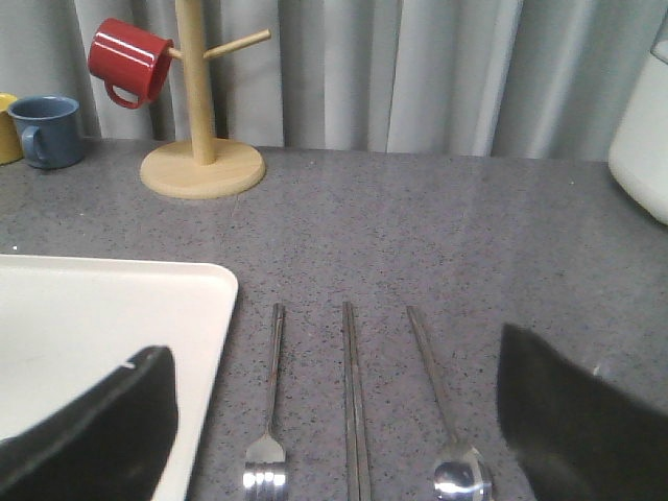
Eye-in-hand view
Prompt: How do I reposition the tool tip sideways and up or down so it's aimed at the spoon? Answer in a sentence.
Response: Along its own axes, the gripper should go toward the spoon by 0.077 m right and 0.179 m down.

Prompt: so is the fork at pixel <265, 475> left of the tool tip or what
Write 1 for yes and 0 for no.
Response: 1

Prompt: The fork at pixel <265, 475>: still ahead of the fingertips after they advance 0.071 m in the direction they face? Write 1 for yes and 0 for no.
Response: 1

Prompt: The spoon: how far in front of the fingers, along the direction the hand points? Answer in a sentence.
Response: The axial distance from the jaws to the spoon is 0.150 m.

Prompt: For alignment with the fork at pixel <265, 475>, how much vertical motion in the tool frame does the gripper need? Answer in a sentence.
Response: According to the wrist camera, the fork at pixel <265, 475> sits relative to the claw's center line at 0.173 m down.

